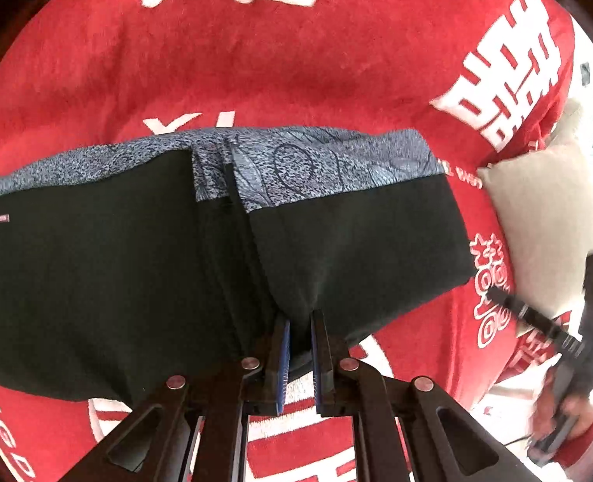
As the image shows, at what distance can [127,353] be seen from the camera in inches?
4.19

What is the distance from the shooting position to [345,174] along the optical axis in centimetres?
16.2

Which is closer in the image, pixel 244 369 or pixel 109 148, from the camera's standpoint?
pixel 244 369

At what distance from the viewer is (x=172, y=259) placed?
0.130 meters

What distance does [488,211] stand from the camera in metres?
0.361

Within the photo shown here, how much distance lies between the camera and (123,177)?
137 mm

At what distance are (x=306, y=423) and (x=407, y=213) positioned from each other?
18.1cm

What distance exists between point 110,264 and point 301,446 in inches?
7.62

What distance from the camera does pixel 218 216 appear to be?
0.453 ft

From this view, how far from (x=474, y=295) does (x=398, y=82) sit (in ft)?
0.958

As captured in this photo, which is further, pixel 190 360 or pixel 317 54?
pixel 317 54

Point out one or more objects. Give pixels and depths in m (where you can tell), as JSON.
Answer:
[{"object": "black pants", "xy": [104, 281], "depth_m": 0.116}, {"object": "red blanket", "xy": [299, 67], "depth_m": 0.193}, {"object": "pale pillow", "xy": [540, 223]}]

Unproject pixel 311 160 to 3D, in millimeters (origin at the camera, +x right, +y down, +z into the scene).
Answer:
(10, -55, 155)

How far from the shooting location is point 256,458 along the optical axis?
0.124 metres

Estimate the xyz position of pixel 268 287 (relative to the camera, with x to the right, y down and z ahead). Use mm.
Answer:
(-14, 24, 122)

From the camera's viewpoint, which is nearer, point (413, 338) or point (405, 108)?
point (413, 338)

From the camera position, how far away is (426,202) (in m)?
0.181

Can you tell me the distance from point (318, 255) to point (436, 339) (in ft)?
0.603
